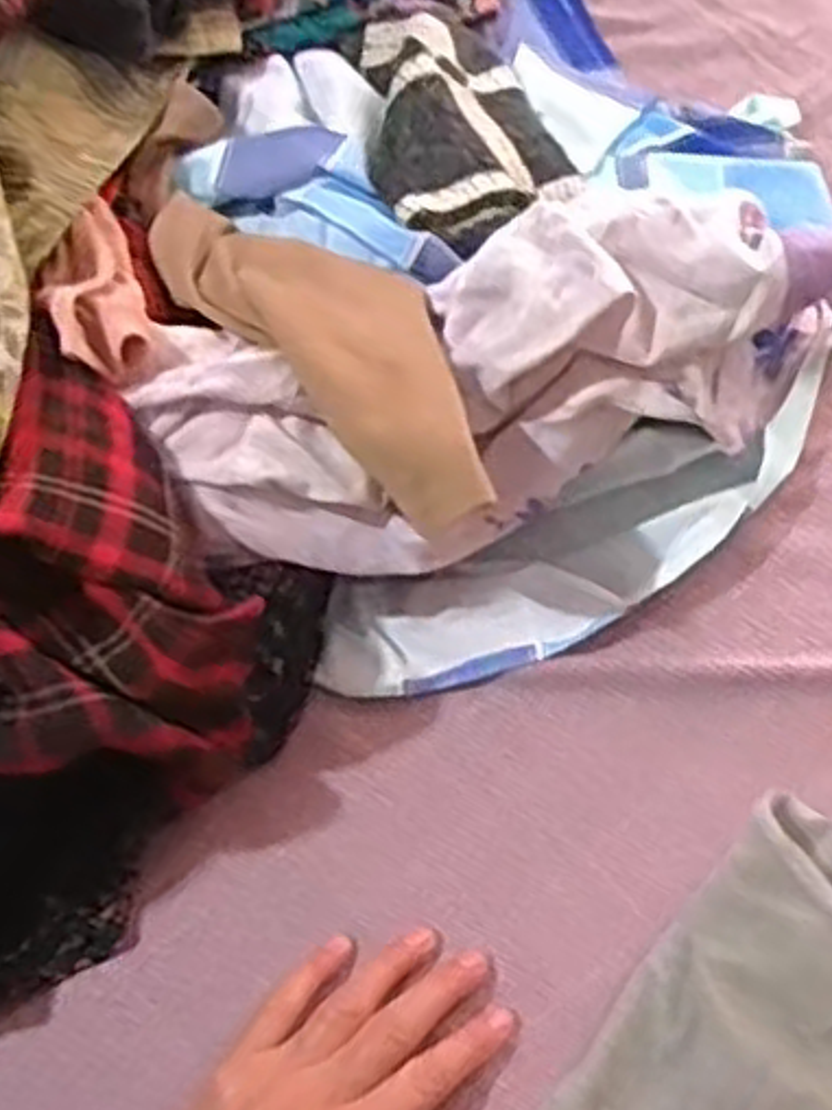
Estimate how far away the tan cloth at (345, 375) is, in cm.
51.7
